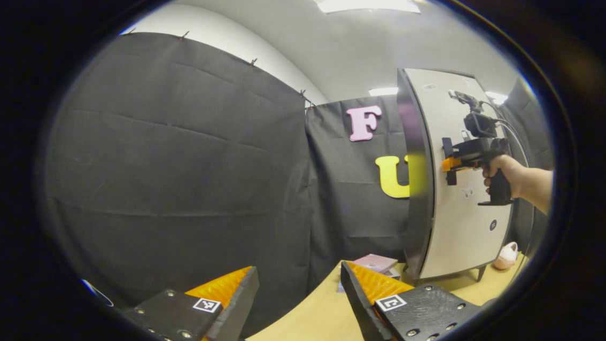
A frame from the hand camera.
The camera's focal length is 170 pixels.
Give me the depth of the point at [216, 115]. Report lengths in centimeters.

About 71 cm

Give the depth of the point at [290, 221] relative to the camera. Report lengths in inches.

About 42 in

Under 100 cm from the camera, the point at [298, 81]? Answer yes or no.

No

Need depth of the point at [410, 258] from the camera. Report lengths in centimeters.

About 49 cm

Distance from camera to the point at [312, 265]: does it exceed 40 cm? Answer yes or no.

Yes

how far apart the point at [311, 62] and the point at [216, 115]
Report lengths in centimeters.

About 229 cm

